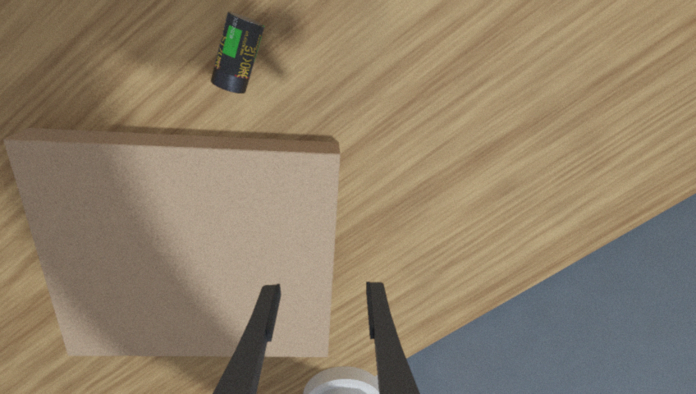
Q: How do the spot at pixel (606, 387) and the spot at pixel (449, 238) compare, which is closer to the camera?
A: spot at pixel (449, 238)
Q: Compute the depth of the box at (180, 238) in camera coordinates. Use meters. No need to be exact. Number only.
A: 0.34
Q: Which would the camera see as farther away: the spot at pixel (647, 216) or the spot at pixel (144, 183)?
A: spot at pixel (647, 216)
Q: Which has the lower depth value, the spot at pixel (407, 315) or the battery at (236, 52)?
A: battery at (236, 52)
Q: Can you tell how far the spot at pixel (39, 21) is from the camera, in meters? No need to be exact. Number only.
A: 0.30
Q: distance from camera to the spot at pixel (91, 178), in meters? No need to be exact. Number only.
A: 0.32
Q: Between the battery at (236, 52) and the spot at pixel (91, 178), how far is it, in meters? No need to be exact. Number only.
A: 0.15
